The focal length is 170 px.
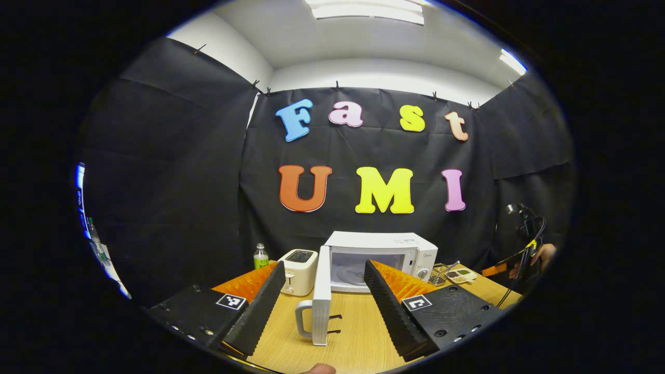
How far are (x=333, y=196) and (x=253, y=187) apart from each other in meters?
0.464

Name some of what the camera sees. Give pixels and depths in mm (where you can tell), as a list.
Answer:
- white microwave [382, 256]
- small bottle [261, 256]: 521 mm
- white toaster [299, 270]: 466 mm

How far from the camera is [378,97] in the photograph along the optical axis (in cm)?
94.8

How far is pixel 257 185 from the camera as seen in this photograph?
2.941ft

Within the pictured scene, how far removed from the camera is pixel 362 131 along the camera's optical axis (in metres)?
0.933

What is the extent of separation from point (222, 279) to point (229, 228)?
1.194ft

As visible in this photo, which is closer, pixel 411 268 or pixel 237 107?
pixel 411 268

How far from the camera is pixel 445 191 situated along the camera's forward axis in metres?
0.809

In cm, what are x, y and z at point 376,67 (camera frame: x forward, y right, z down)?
(104.5, 41.5, -123.5)

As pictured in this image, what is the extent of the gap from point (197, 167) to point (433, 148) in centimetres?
133.7

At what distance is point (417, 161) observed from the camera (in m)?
0.886

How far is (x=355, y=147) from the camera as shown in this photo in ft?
3.055

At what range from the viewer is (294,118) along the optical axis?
38.63 inches

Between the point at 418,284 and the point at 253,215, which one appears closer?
the point at 418,284

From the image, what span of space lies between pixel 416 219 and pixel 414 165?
35.7 cm

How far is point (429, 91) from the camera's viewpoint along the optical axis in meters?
0.946

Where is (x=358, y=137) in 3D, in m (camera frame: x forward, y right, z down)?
(0.933, 0.167, -0.358)

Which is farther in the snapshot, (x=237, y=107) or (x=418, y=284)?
(x=237, y=107)
